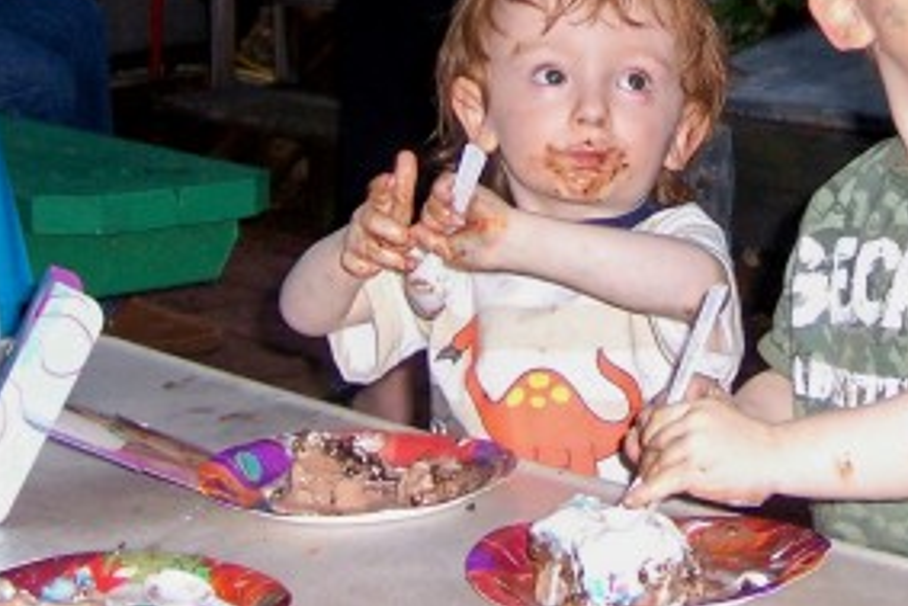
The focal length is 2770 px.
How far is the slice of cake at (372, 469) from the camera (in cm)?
198.2
